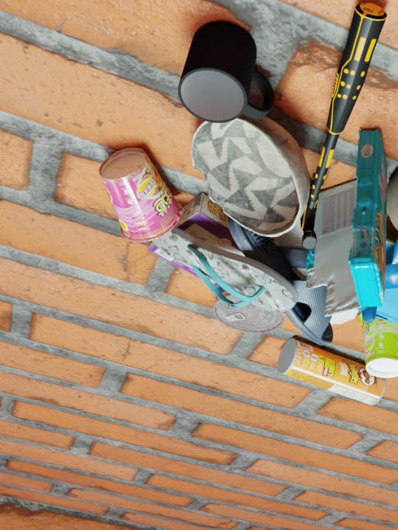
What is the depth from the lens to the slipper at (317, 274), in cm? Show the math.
Edge pixels: (297, 224), (358, 312)
Physical span across the view ~ 17.3 cm
Span in pixels = sqrt((358 - 297)**2 + (312 - 224)**2) = 107 px
Focal length ~ 680 px
Depth = focal length * physical span / span in pixels = 680 * 17.3 / 107 = 109.9 cm
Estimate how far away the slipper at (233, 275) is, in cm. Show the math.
Edge pixels: (155, 238), (292, 307)
Physical span across the view ~ 22.5 cm
Span in pixels = sqrt((292 - 155)**2 + (307 - 238)**2) = 153 px
Depth = focal length * physical span / span in pixels = 680 * 22.5 / 153 = 100.0 cm
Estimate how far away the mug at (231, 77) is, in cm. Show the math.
Edge pixels: (221, 20), (221, 122)
Physical span across the view ~ 12.0 cm
Span in pixels = 122 - 20 = 102 px
Depth = focal length * physical span / span in pixels = 680 * 12.0 / 102 = 80.0 cm
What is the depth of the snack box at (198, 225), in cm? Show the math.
Edge pixels: (221, 208), (169, 262)
Physical span across the view ~ 12.1 cm
Span in pixels = sqrt((221 - 169)**2 + (262 - 208)**2) = 75 px
Depth = focal length * physical span / span in pixels = 680 * 12.1 / 75 = 109.7 cm
